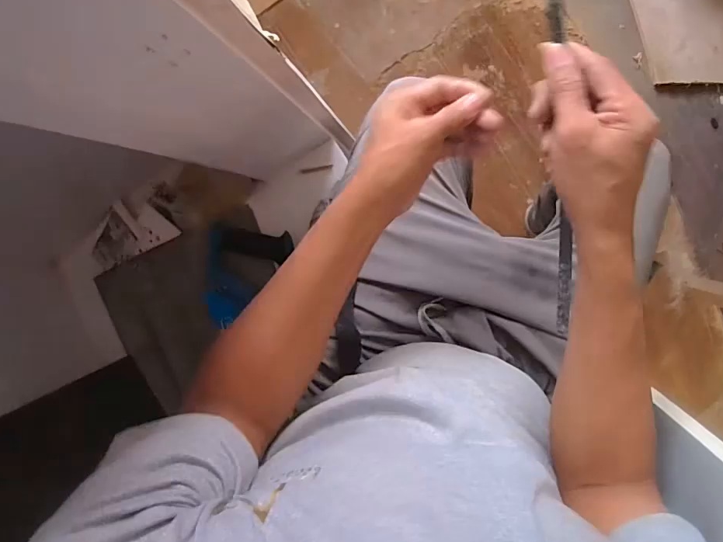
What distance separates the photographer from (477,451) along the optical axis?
329mm

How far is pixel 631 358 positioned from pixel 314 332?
27.3 cm

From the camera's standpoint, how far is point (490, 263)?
558mm

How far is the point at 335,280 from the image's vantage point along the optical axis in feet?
1.358

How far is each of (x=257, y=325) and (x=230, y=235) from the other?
33.1 cm

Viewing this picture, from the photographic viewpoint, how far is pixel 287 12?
1090mm

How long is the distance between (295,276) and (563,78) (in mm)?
269

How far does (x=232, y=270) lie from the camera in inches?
28.33

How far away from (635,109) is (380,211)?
0.219m

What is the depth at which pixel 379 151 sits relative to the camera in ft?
1.264

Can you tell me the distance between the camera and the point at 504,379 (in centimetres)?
46.5

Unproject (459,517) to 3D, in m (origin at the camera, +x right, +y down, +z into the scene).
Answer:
(0.059, 0.146, 0.254)

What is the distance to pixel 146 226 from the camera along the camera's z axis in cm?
73.7

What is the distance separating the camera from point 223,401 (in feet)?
1.326

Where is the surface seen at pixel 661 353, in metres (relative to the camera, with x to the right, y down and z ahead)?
(0.762, 0.209, 1.029)

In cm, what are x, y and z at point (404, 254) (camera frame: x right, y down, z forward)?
(5.1, -2.0, 57.1)
